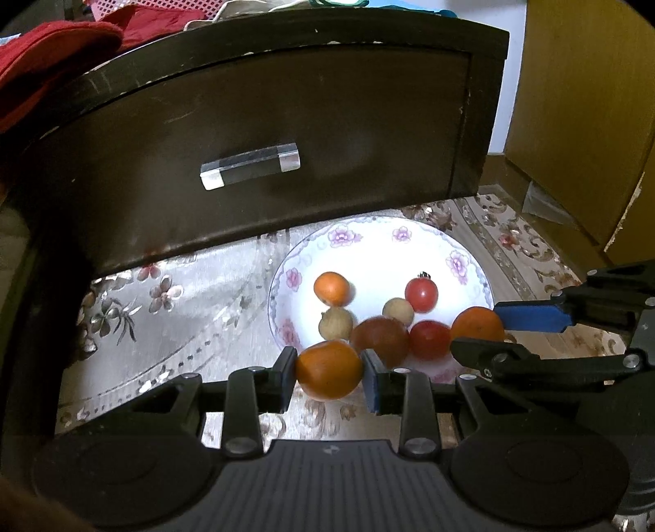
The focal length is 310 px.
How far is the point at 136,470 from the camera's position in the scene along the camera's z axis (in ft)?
0.146

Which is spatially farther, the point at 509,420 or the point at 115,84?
the point at 115,84

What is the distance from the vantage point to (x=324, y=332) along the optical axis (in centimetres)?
22.7

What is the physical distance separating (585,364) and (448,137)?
0.282 metres

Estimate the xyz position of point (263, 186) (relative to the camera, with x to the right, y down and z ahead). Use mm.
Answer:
(-65, -96, 284)

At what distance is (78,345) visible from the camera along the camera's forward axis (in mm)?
246

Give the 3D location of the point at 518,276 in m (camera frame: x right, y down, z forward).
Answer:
(0.196, -0.007, 0.272)

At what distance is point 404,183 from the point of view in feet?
1.057

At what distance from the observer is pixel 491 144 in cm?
75.2

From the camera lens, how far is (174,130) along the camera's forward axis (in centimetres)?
21.4

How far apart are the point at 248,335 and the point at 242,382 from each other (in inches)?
6.70

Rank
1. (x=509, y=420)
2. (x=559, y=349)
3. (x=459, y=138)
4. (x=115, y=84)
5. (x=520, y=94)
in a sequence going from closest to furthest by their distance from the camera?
1. (x=509, y=420)
2. (x=115, y=84)
3. (x=559, y=349)
4. (x=459, y=138)
5. (x=520, y=94)

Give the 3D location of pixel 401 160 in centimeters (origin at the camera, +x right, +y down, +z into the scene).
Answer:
(7.6, -13.1, 29.8)

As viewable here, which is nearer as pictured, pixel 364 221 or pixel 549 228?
pixel 364 221

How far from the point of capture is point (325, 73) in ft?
0.695

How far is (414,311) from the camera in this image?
24.6cm

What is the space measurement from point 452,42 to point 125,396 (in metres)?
0.441

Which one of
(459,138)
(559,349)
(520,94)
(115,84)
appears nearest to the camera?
(115,84)

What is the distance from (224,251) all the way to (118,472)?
0.289 m

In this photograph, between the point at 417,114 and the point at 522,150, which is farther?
the point at 522,150

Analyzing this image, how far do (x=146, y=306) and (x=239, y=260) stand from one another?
0.113 meters

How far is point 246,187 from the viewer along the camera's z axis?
0.919ft

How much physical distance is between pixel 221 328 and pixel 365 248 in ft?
0.508
